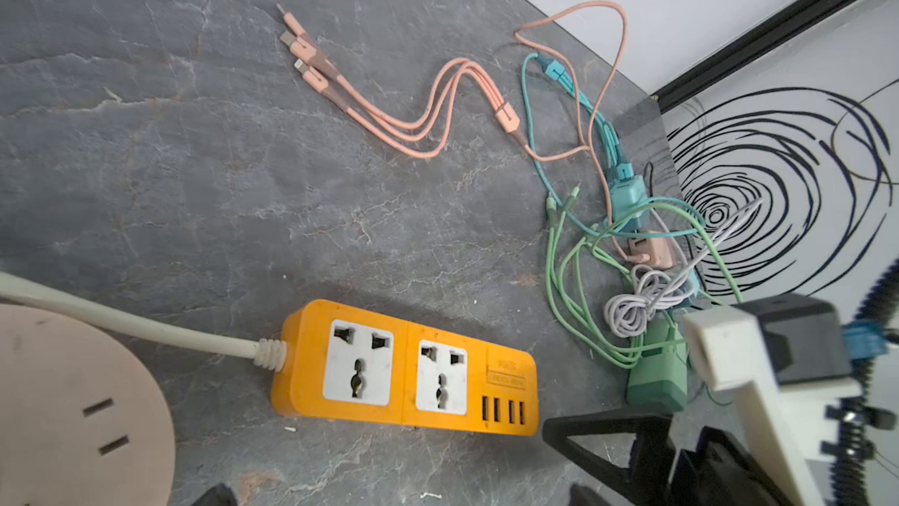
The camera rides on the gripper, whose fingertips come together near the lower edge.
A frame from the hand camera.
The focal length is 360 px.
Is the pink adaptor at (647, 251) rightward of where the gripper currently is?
yes
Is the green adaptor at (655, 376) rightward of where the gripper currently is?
yes
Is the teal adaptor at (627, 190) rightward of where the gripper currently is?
yes
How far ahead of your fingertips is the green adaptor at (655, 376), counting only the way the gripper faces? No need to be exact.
approx. 20cm
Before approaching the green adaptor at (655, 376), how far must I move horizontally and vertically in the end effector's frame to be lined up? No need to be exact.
right by 24cm, down by 12cm
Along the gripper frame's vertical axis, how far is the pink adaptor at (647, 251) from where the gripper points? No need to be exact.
down by 5cm
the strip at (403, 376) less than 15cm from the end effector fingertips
yes
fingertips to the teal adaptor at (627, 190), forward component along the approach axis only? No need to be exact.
approx. 32cm
